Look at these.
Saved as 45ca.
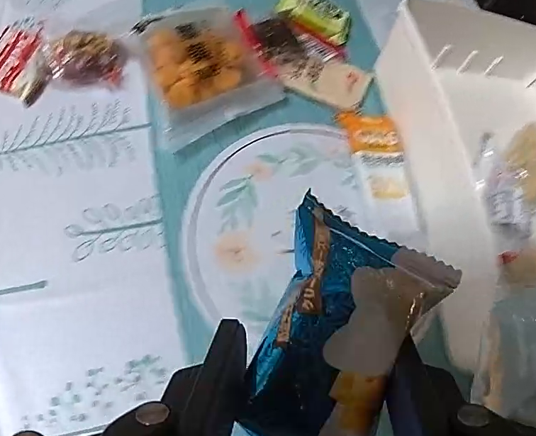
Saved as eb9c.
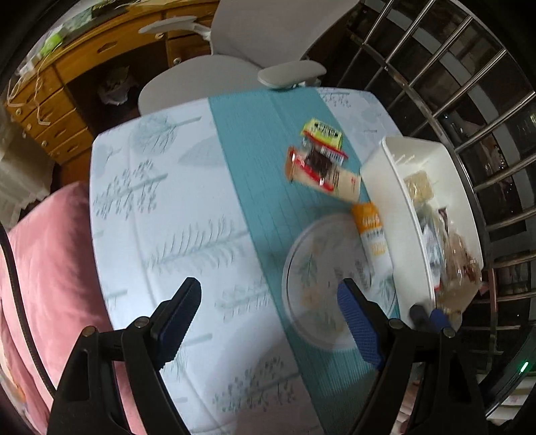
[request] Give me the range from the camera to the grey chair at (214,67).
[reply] 58.4 cm
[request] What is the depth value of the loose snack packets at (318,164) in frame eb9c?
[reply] 28.3 cm
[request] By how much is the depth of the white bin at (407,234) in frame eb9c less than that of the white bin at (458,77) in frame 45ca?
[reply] 18.4 cm
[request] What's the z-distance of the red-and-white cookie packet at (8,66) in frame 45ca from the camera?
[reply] 31.5 cm
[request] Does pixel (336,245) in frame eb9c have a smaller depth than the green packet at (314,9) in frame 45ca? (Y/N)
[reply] Y
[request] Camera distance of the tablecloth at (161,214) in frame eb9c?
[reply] 25.4 cm
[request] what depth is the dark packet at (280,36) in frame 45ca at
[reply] 35.6 cm
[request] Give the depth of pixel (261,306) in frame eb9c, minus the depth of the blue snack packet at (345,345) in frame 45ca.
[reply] 15.0 cm
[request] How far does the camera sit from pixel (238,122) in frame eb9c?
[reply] 31.2 cm
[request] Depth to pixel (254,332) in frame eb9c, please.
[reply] 24.0 cm
